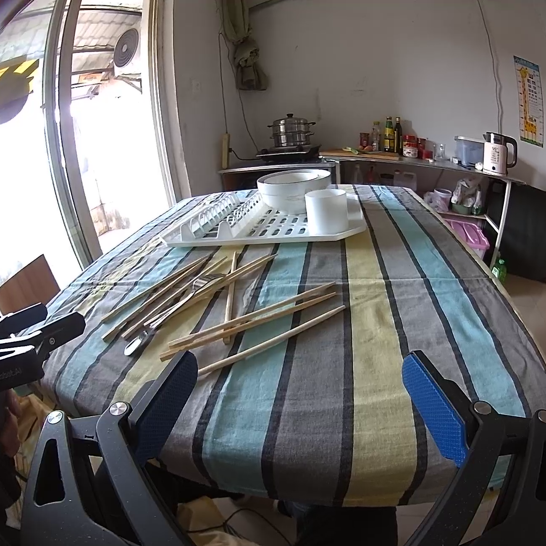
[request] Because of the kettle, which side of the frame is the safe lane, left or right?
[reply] Left.
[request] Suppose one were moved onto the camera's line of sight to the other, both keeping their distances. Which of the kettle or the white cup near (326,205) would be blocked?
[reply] The kettle.
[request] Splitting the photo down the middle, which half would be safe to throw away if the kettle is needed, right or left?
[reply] Left.
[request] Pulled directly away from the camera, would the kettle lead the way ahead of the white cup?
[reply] Yes.
